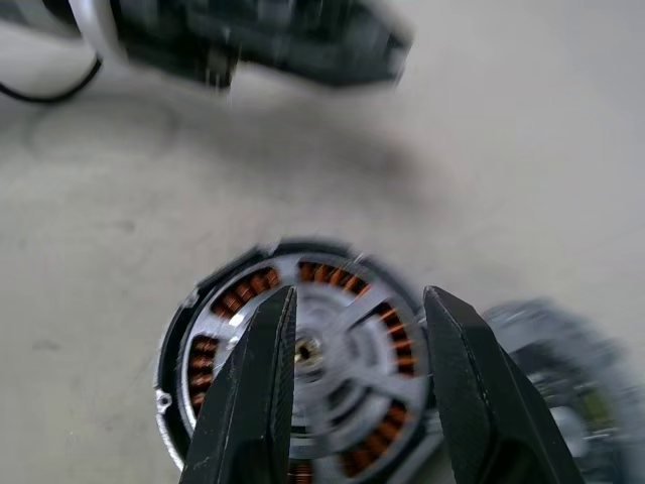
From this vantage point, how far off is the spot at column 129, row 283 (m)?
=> I'd say 0.167 metres.
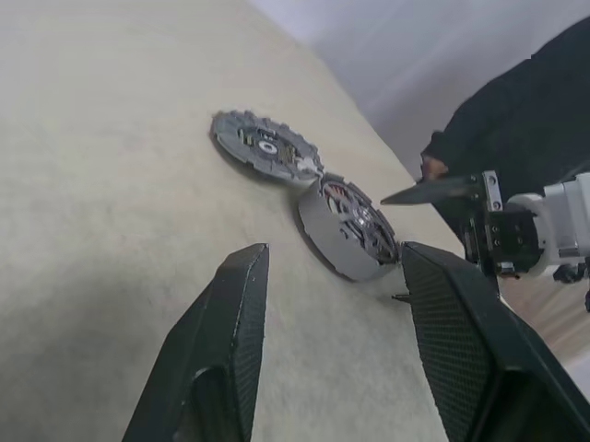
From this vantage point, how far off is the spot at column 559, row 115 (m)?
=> I'd say 0.850 metres.
